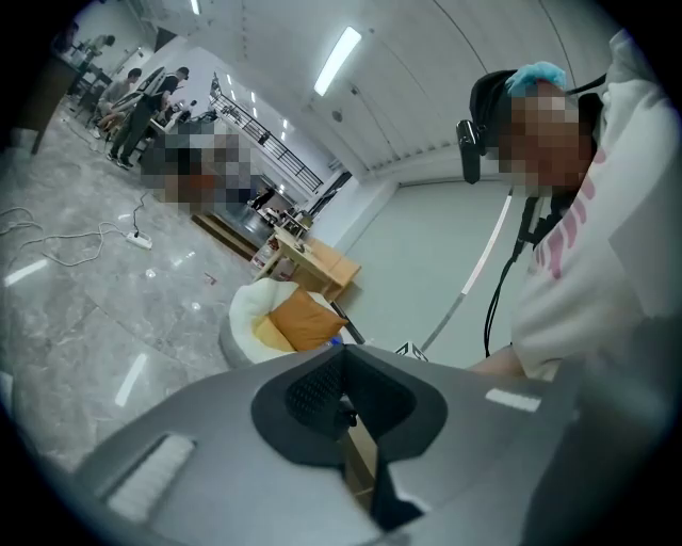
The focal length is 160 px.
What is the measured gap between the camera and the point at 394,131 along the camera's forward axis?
1.911 meters

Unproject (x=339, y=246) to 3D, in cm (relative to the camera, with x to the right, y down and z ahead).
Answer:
(-6.7, -33.4, 245.1)

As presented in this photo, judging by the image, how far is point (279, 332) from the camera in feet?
3.552

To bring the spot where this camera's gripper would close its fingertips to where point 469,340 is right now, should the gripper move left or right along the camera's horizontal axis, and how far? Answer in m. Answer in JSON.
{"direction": "right", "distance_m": 0.762}

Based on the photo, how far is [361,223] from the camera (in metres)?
2.482

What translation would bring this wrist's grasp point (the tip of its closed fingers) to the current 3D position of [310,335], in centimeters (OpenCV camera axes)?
(-23.5, 40.5, 93.2)

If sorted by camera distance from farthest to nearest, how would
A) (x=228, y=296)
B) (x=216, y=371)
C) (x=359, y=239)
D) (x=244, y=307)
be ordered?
(x=359, y=239) > (x=228, y=296) > (x=244, y=307) > (x=216, y=371)

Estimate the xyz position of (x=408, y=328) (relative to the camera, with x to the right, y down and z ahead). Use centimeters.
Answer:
(50.3, 46.9, 115.4)

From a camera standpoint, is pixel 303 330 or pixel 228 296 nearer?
pixel 303 330

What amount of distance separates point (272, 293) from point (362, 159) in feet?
10.729

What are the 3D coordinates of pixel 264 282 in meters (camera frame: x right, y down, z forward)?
(-0.643, 0.110, 1.231)

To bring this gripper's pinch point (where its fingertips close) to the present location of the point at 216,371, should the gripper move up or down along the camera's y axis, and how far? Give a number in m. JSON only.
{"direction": "down", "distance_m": 0.501}

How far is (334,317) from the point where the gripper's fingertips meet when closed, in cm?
106.9

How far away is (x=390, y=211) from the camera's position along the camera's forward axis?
2.289 metres

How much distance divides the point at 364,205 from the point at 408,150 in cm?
113.8

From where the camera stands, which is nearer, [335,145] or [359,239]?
[359,239]

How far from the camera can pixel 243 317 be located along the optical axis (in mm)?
924

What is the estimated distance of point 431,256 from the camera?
4.501ft

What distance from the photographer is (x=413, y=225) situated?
176.9 centimetres

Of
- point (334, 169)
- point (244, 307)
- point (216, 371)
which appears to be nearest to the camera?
point (216, 371)

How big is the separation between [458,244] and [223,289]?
216.3 cm

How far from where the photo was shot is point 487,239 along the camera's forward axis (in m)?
1.023

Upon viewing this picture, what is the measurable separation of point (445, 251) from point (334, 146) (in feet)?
10.366

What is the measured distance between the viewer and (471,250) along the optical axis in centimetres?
109.4

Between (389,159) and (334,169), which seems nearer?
(389,159)

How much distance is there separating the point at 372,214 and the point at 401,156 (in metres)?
1.161

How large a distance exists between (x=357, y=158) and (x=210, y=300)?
364.3cm
